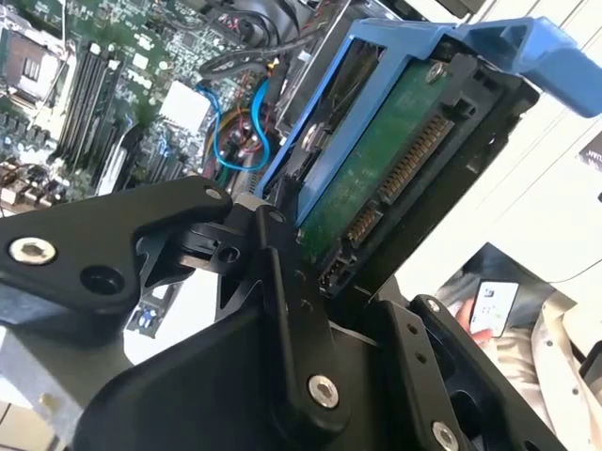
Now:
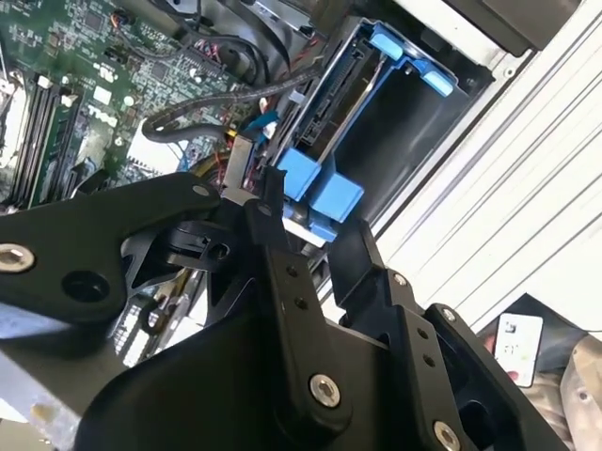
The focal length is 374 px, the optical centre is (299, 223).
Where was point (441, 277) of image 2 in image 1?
hidden
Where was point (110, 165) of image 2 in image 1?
[145, 121]
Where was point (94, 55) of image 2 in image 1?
[135, 27]
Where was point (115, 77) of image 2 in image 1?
[151, 46]
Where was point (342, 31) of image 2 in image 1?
[340, 1]
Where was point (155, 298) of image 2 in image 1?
hidden
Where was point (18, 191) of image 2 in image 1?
[64, 144]
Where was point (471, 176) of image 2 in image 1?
hidden
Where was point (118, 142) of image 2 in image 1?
[151, 102]
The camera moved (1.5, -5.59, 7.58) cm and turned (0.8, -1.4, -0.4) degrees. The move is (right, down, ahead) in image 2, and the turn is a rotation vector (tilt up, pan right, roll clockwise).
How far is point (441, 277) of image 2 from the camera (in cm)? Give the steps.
In image 1: hidden, so can't triangulate
Estimated depth: about 44.0 cm
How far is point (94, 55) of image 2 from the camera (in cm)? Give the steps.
In image 1: (135, 27)
Lens distortion: small
With the camera's turn undone = (135, 27) rotated by (-0.8, 1.4, 0.4) degrees = (148, 34)
Shift in x = 148 - 94 = 54 px
Pixels from centre = 148 - 299 = -151 px
Depth = (focal length * move right - pixels from centre * move ahead) / shift = (374 * 1.5 - (-151) * 7.58) / 54 = (561 - (-1144.58)) / 54 = 1705.58 / 54 = 31.6 cm
